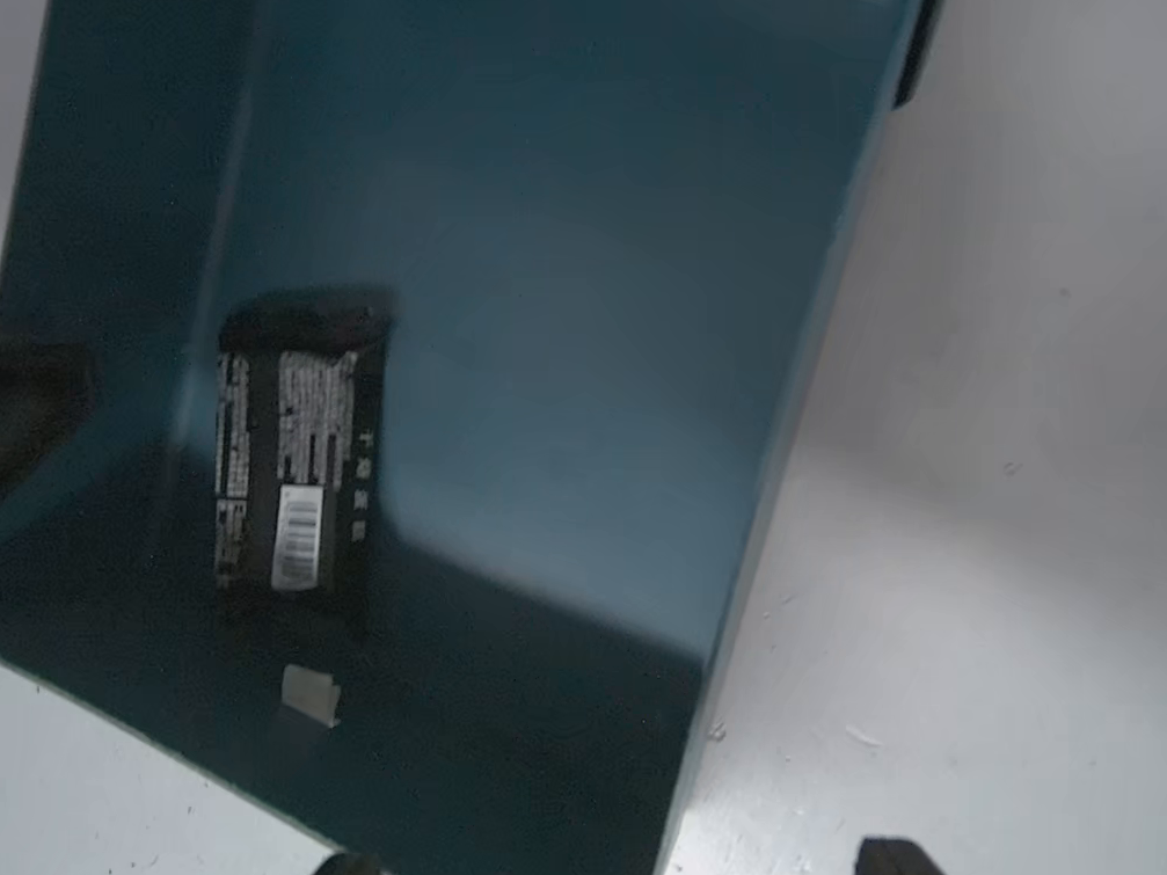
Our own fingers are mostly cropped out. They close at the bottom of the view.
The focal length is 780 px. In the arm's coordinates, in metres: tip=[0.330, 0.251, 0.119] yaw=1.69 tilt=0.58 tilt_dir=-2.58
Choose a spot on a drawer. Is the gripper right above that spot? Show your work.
Drawer: at (603, 246)
Going straight down, the gripper lands at: (663, 651)
Offset right in the image ~ -0.015 m
Offset up in the image ~ 0.096 m
Image right, in the arm's axes = (cos(yaw), sin(yaw)) = (cos(1.69), sin(1.69)) = (-0.119, 0.993)
Image up, in the arm's axes = (-sin(yaw), cos(yaw)) = (-0.993, -0.119)
Move = offset right * image right + offset up * image up = -0.015 * (-0.119, 0.993) + 0.096 * (-0.993, -0.119) = (-0.094, -0.026) m
Target = tip + move = (0.330, 0.251) + (-0.094, -0.026) = (0.236, 0.225) m
Distance to move = sqrt((-0.094)**2 + (-0.026)**2) = 0.098 m
Lined up (within 0.02 m)? 0.098 >= 0.02, so no
